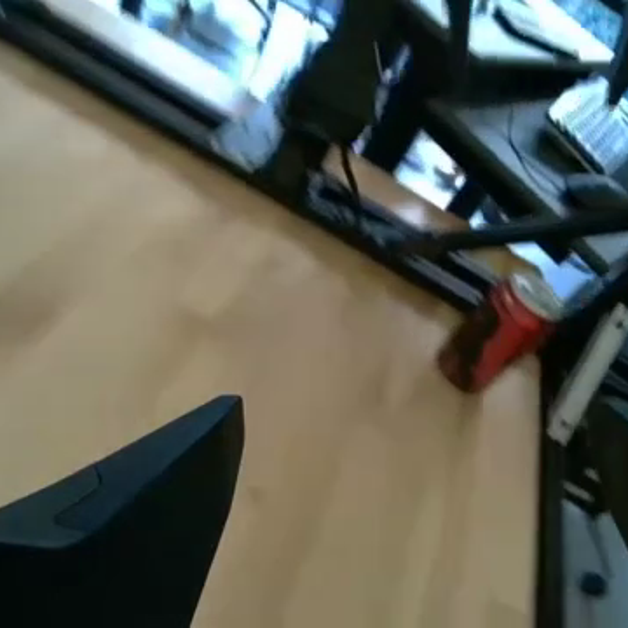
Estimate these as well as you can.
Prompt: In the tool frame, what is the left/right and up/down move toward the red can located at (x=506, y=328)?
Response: right by 4.5 inches, then down by 4.8 inches

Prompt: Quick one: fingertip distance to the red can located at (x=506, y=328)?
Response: 16.0 inches

